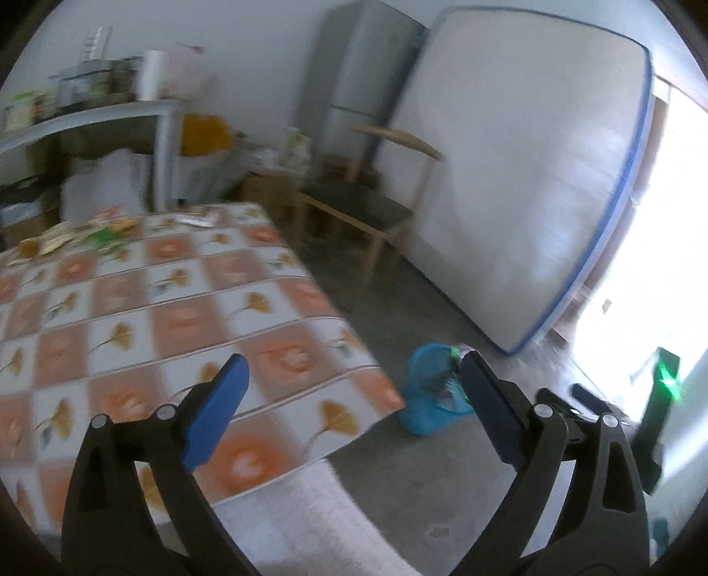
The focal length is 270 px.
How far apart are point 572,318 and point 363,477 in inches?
79.97

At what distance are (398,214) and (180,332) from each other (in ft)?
3.089

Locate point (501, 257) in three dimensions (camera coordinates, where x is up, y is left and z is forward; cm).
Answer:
(12.5, -69.1, 117.2)

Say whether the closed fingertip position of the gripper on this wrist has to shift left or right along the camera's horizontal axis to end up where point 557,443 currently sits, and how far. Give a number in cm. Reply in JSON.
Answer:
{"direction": "right", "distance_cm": 5.6}

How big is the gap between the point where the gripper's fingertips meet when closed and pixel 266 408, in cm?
17.4

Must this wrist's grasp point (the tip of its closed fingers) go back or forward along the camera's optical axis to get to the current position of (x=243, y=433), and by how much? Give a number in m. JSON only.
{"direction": "forward", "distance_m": 0.085}

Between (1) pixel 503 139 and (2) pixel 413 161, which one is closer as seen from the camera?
(1) pixel 503 139

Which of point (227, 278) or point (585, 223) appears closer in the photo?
point (227, 278)

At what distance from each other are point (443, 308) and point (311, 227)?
0.919 meters

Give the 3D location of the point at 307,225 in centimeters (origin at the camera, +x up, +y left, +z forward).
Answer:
(36.1, 30.7, 167.4)

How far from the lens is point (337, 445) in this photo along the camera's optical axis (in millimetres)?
235

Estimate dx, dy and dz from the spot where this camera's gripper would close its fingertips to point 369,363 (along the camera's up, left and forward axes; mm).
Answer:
(-72, -17, 221)

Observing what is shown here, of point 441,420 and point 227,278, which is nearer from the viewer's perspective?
point 227,278

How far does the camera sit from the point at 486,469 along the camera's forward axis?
679mm

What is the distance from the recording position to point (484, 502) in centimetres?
57.7

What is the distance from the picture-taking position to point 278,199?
62.20 inches

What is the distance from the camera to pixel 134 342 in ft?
0.796

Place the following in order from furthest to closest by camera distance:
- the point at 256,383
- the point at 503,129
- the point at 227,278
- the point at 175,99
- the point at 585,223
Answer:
the point at 503,129
the point at 585,223
the point at 175,99
the point at 227,278
the point at 256,383

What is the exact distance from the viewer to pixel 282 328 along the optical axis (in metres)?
0.343

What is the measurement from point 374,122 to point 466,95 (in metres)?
0.731

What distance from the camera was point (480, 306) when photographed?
1283 mm

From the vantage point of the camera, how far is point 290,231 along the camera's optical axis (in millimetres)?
1573

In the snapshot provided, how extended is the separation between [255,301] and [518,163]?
128.1 cm

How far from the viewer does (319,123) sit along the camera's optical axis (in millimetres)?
1650

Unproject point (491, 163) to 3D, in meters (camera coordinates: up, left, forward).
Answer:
(0.597, -0.673, 1.154)

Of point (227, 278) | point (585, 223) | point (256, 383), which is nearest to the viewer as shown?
point (256, 383)

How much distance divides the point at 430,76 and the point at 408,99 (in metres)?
0.231
